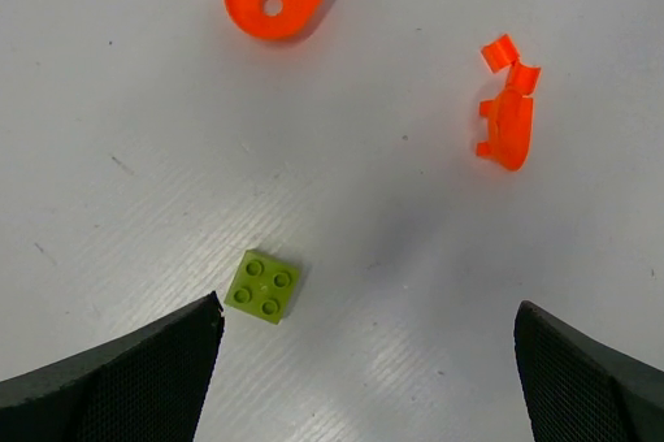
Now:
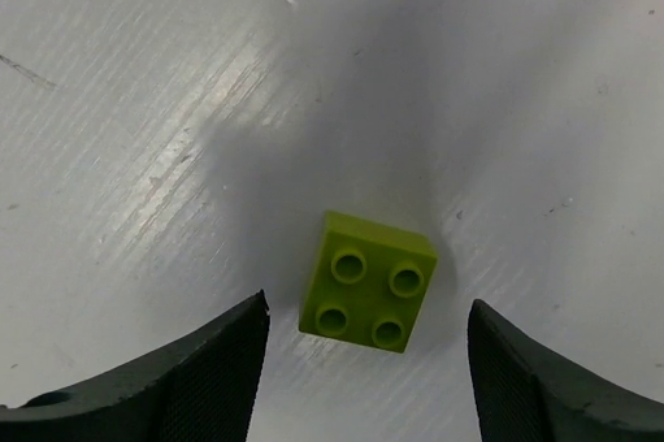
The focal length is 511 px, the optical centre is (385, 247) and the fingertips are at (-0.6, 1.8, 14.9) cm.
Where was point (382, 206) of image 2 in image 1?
[278, 249]
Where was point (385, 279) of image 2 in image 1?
[270, 277]
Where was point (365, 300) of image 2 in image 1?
[258, 288]
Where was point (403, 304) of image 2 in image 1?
[277, 293]
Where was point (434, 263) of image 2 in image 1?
[298, 276]
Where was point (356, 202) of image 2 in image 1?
[265, 246]
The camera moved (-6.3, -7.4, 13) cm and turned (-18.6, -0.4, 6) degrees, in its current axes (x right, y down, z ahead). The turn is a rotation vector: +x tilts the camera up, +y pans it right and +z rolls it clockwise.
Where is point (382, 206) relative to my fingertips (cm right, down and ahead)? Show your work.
Match in image 1: (278, 249)
Lens distortion: small
With the camera's turn undone = (278, 249) rotated by (18.6, 0.4, -6) degrees = (268, 90)
Shift in y = 90 − 206 = -116 px
Pixels from centre = 90 − 247 = -157 px
Depth = (focal length × move down − pixels from centre × move ahead) / shift = (511 × (-7.4) − (-157) × 13) / (-116) = (-3781.4 − (-2041)) / (-116) = -1740.4 / (-116) = 15.0 cm
Right of the camera = (x − centre x) × depth / focal length = (382 − 385) × 15.0 / 511 = -0.1 cm
Down from the camera = (y − centre y) × depth / focal length = (206 − 247) × 15.0 / 511 = -1.2 cm
From the fingertips = (right, down, depth) − fingertips = (-0.1, -1.2, 15.0) − (-0.6, 1.8, 14.9) = (0.5, -3.0, 0.1) cm
Would closing now pinch that exact spot? no
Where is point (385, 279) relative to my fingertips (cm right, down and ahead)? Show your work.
Match in image 1: (270, 277)
Lens distortion: small
With the camera's turn undone = (270, 277) rotated by (18.6, 0.4, -6) degrees = (265, 121)
Shift in y = 121 − 279 = -158 px
Pixels from centre = 121 − 247 = -126 px
Depth = (focal length × move down − pixels from centre × move ahead) / shift = (511 × (-7.4) − (-126) × 13) / (-158) = (-3781.4 − (-1638)) / (-158) = -2143.4 / (-158) = 13.6 cm
Right of the camera = (x − centre x) × depth / focal length = (385 − 385) × 13.6 / 511 = 0.0 cm
Down from the camera = (y − centre y) × depth / focal length = (279 − 247) × 13.6 / 511 = 0.9 cm
From the fingertips = (right, down, depth) − fingertips = (0.0, 0.9, 13.6) − (-0.6, 1.8, 14.9) = (0.6, -0.9, -1.3) cm
Would closing now pinch that exact spot? maybe
